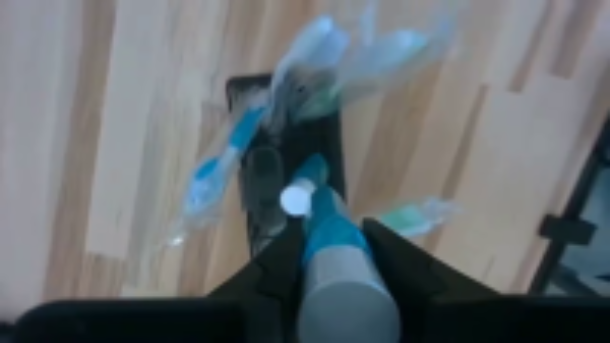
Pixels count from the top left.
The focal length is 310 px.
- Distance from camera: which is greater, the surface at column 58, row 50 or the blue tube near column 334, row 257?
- The surface at column 58, row 50.
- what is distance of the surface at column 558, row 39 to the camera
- 29.9 cm.
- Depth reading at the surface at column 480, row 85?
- 30.5 cm.
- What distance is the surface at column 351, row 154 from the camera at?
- 31.5 cm.
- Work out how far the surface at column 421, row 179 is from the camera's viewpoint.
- 32.3 cm.
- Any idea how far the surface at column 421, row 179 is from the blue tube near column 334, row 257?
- 27.5 cm.
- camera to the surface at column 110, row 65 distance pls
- 28.8 cm.
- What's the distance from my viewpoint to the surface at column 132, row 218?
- 31.9 cm.
